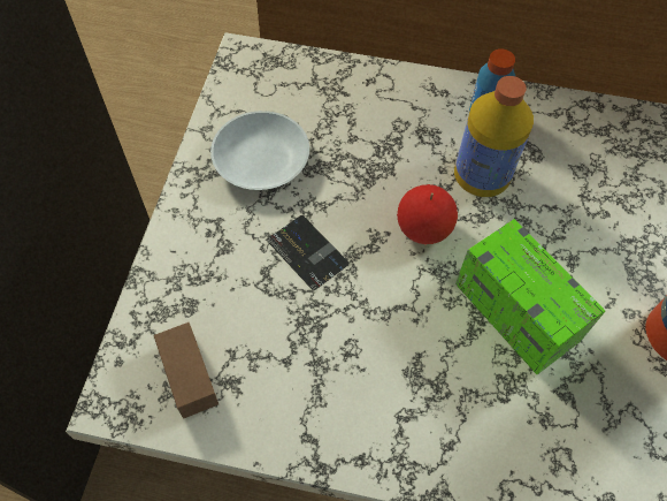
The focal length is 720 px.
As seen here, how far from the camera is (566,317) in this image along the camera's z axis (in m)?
0.693

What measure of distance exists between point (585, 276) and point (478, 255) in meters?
0.159

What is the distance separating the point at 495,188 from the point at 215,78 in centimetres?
39.2

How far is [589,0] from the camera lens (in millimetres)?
1032

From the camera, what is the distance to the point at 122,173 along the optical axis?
1.331m

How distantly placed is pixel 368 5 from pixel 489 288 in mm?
584

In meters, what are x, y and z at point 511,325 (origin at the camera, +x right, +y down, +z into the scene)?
(0.182, 0.077, 0.736)

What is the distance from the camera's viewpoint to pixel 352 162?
34.55 inches

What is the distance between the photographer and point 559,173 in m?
0.875

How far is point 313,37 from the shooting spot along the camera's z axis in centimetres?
120.5

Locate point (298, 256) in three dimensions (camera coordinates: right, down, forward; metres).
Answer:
(-0.040, 0.006, 0.811)

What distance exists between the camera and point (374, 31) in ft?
3.826

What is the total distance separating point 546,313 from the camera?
27.35 inches

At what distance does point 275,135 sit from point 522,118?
30.3 cm

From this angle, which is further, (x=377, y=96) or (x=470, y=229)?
(x=377, y=96)

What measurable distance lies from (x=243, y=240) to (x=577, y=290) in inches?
14.43

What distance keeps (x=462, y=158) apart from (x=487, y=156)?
0.141 ft

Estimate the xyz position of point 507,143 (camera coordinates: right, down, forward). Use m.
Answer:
(0.187, -0.115, 0.766)

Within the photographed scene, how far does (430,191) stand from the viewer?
785mm
